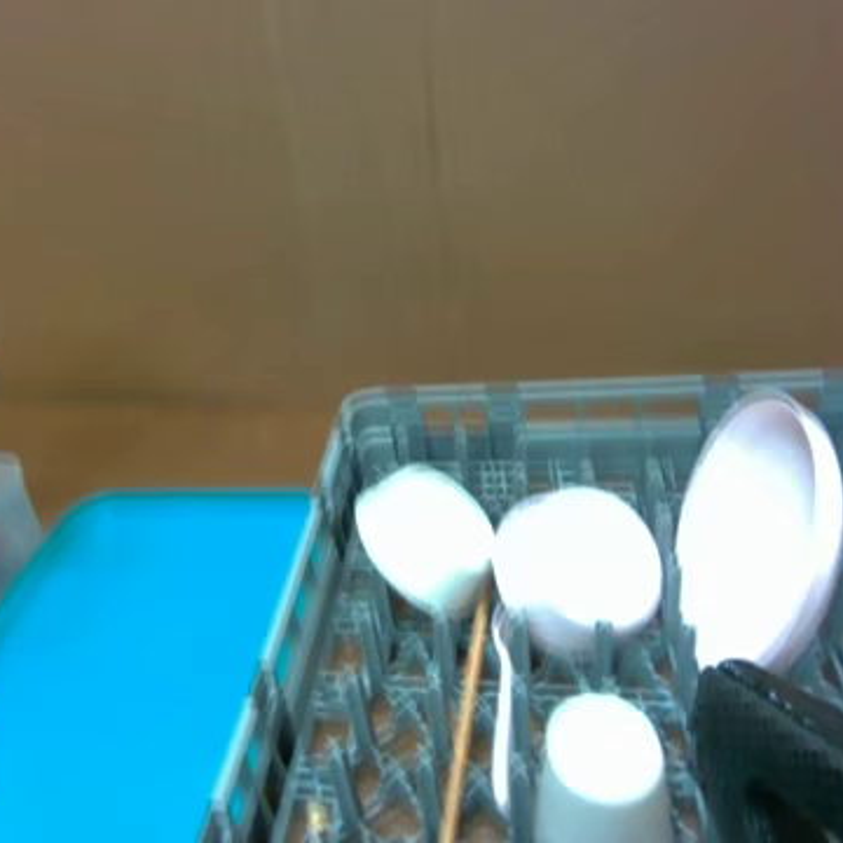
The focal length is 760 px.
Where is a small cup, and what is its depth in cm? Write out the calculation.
Pixel: (605, 794)
Opposite edges: (544, 768), (663, 768)
Size in the image = 663 - 544 = 119 px
Actual size ≈ 5.7 cm
Depth = focal length × actual size / size in the image = 760 × 5.7 / 119 = 36.4 cm
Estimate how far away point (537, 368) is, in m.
0.82
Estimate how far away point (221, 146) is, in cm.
78.4
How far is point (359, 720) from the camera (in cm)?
52.9
